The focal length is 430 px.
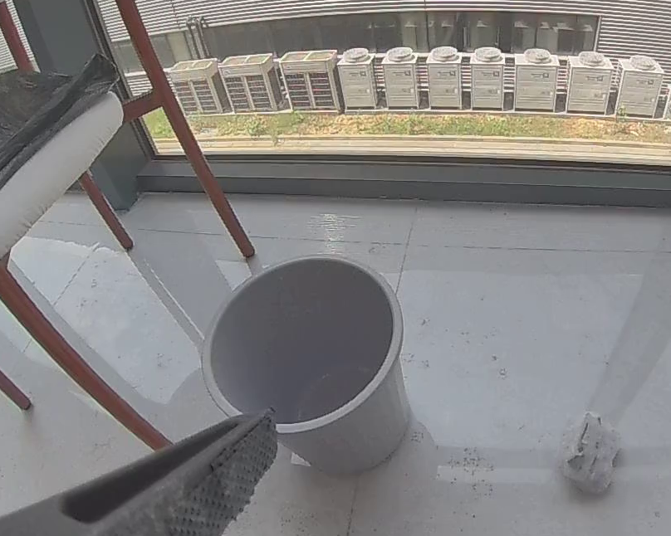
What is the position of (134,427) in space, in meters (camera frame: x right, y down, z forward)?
(-0.209, 0.161, 0.441)

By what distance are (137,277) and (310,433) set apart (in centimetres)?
52.9

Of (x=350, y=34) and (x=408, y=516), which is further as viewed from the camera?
(x=350, y=34)

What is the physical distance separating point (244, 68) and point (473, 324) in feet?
1.79

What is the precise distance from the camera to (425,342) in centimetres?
52.4

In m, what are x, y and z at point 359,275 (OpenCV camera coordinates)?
(0.021, 0.007, 0.390)

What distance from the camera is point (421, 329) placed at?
1.768 feet

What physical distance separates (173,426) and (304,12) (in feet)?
1.90

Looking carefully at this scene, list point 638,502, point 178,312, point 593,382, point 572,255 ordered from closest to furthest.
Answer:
1. point 638,502
2. point 593,382
3. point 572,255
4. point 178,312

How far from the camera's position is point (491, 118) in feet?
2.03

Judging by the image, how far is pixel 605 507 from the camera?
1.113 feet

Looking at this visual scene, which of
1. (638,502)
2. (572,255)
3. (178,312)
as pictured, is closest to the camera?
(638,502)

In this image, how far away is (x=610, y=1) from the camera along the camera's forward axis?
0.42m

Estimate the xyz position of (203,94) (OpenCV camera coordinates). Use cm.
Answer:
(-25.0, -30.1, 76.3)

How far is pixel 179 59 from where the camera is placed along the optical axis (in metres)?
0.72

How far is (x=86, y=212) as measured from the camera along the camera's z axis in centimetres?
91.6

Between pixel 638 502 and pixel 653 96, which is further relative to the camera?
pixel 653 96

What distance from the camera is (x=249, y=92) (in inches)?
28.80

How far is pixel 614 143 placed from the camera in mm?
572

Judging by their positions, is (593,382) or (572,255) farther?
(572,255)

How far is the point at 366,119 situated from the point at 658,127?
1.591 ft

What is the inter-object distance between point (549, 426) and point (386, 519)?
192 mm

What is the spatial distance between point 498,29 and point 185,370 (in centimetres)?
62.3
